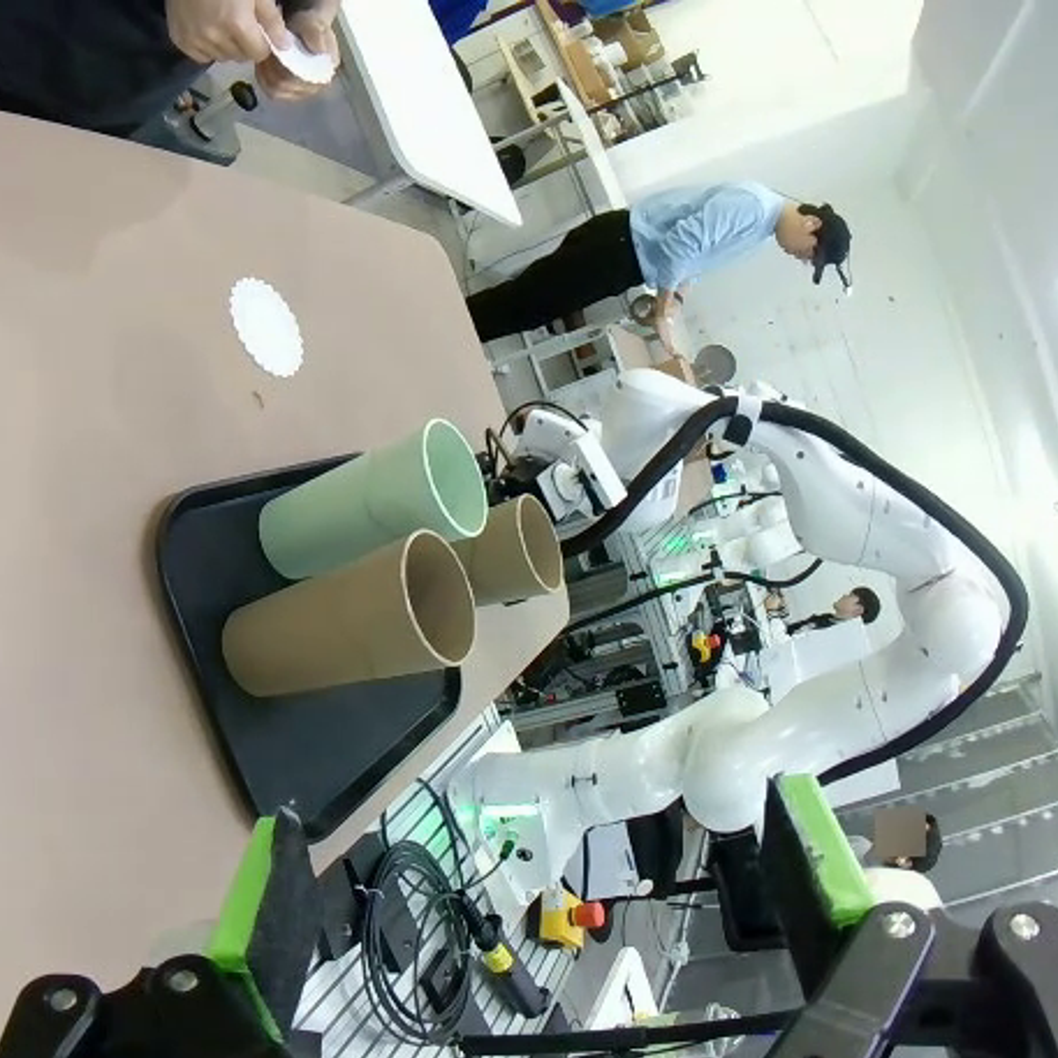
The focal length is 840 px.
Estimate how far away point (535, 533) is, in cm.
74.6
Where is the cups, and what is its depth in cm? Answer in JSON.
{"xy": [373, 508], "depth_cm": 57.5}
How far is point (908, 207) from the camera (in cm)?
470.1
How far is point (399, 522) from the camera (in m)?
0.573
